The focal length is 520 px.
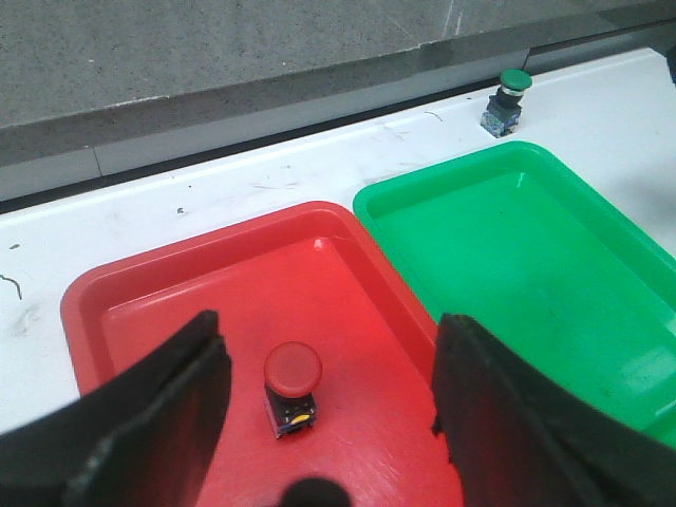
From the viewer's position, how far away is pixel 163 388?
8.2 cm

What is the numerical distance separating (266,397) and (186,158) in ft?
1.011

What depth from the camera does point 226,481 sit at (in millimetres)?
357

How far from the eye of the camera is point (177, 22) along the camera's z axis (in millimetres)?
581

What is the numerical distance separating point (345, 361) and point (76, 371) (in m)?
0.200

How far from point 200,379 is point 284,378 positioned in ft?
0.813

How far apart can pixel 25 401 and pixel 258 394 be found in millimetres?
168

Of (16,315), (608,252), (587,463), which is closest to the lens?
(587,463)

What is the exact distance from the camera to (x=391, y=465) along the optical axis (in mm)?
376

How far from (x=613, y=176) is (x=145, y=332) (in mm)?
546

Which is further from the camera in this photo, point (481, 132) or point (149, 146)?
point (481, 132)

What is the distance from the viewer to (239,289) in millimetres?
465

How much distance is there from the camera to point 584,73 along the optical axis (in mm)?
786

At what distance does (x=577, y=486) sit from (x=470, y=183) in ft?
1.772

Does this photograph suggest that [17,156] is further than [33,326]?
Yes

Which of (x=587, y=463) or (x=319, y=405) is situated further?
(x=319, y=405)

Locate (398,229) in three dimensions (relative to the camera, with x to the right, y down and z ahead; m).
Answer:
(0.062, 0.000, 0.533)

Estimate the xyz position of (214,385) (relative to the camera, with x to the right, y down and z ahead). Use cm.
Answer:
(-2.5, 3.1, 10.3)

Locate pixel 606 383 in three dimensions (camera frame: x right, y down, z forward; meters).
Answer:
(0.224, 0.129, 0.437)

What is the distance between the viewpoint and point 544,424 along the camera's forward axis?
74 millimetres

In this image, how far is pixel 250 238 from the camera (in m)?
0.478

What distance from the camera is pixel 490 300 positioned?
1.585ft

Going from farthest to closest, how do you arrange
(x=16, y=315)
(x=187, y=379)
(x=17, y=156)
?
(x=17, y=156), (x=16, y=315), (x=187, y=379)
